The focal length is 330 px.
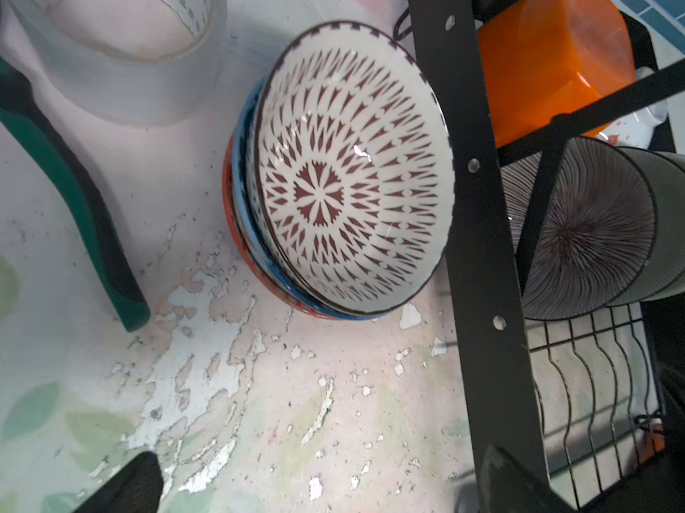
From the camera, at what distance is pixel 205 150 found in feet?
0.651

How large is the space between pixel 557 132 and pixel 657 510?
0.287m

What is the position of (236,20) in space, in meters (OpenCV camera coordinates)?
(-0.073, -0.147, 0.224)

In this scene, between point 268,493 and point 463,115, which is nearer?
point 268,493

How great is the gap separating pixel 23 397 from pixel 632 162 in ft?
1.085

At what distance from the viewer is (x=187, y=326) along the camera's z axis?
0.579ft

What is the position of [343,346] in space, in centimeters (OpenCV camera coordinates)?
(0.0, 5.8, 22.2)

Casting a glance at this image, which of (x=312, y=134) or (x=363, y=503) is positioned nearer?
(x=312, y=134)

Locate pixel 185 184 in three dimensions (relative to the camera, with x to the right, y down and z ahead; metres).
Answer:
(-0.093, -0.039, 0.189)

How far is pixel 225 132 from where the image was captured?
0.677ft

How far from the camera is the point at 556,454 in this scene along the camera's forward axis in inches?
12.02

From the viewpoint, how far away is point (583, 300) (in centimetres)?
22.4

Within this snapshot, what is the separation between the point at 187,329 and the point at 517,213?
0.216 m

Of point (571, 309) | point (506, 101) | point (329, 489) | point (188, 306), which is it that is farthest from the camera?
point (506, 101)

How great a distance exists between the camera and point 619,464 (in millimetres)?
337

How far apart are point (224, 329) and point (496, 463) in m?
0.148

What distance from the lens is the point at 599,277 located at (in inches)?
9.02

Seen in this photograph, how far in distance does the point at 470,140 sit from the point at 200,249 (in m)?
0.184

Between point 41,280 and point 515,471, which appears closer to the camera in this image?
point 515,471

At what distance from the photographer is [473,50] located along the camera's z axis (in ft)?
0.735

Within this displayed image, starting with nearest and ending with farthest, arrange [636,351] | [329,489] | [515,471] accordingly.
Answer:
[515,471] → [329,489] → [636,351]

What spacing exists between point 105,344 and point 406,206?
6.86 inches

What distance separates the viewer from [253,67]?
224mm
